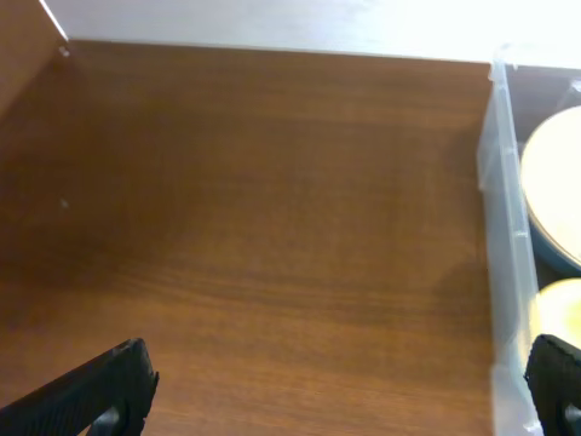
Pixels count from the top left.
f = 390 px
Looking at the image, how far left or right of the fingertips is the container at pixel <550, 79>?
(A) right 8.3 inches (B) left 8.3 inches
(A) right 8.3 inches
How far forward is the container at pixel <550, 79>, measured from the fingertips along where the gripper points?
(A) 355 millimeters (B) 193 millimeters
(A) 355 millimeters
